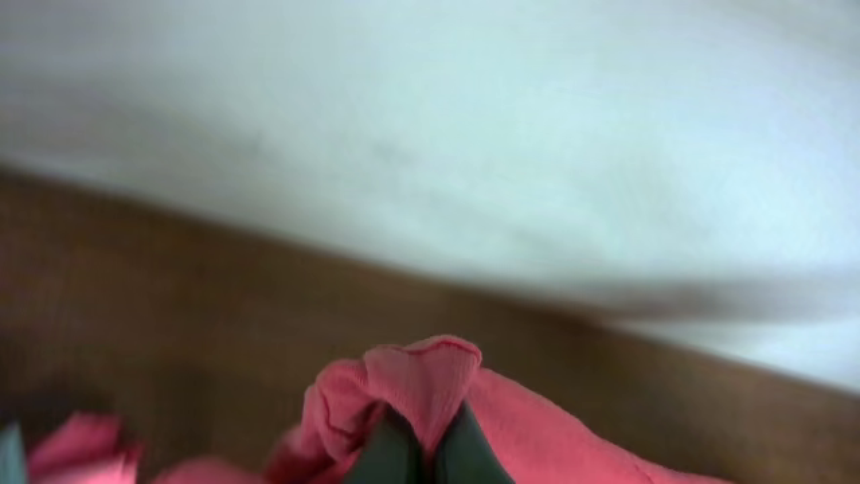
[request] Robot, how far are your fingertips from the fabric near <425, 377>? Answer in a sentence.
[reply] Measured at the fingertips, my distance to the fabric near <425, 377> is 0.012m.
